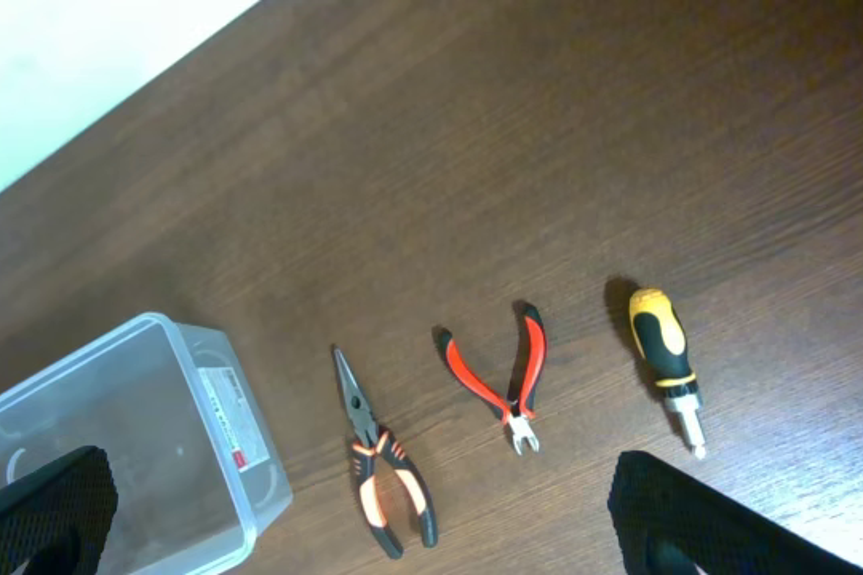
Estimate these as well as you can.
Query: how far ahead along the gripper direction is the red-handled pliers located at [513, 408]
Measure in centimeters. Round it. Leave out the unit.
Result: 24
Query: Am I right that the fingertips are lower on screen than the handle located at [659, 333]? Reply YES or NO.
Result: YES
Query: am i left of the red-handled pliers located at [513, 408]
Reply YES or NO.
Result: YES
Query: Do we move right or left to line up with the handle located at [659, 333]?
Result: right
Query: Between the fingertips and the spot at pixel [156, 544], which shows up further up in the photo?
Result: the fingertips
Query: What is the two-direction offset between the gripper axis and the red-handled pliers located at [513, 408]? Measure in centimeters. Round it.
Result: right by 11, then down by 17
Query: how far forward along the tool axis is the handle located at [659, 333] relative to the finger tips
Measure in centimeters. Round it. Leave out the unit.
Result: 23
